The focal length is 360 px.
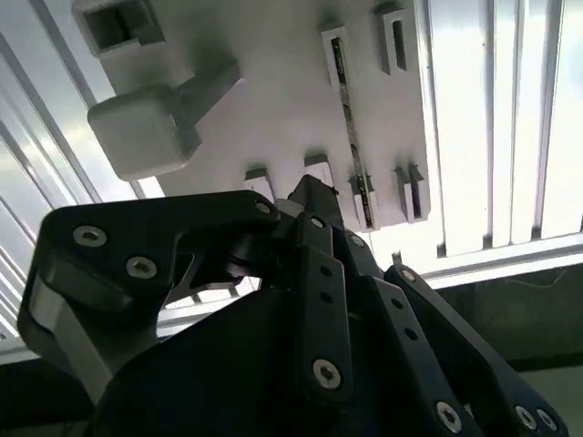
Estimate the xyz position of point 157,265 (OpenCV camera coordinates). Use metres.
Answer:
(-0.028, 0.010, 0.076)

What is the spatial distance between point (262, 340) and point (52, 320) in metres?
0.044

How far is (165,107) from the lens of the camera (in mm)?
123

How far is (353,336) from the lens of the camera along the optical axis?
88 millimetres

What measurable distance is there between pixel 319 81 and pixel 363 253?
160 millimetres

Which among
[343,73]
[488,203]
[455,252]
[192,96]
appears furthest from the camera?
[455,252]

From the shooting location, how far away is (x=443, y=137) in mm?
270

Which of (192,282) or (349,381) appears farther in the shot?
(192,282)

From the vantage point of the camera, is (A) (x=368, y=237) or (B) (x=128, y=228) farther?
(A) (x=368, y=237)

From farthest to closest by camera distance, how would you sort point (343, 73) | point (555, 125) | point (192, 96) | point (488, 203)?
point (488, 203), point (555, 125), point (343, 73), point (192, 96)

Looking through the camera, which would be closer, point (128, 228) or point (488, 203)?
point (128, 228)

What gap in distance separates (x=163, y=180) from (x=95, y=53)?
106 mm

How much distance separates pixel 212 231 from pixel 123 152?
0.180ft

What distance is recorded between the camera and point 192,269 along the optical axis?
102 millimetres

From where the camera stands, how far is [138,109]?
12.0 cm

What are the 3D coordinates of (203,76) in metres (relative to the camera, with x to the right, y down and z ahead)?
(-0.048, -0.078, 0.202)

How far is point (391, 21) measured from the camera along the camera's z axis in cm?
20.5

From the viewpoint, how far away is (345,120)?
0.847 ft

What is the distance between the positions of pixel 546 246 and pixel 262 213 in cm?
31.2

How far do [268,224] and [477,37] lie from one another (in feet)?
0.704

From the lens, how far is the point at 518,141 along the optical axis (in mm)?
270

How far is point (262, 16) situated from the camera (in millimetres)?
227

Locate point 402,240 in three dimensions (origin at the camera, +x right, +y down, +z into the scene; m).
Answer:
(0.099, 0.022, 0.320)
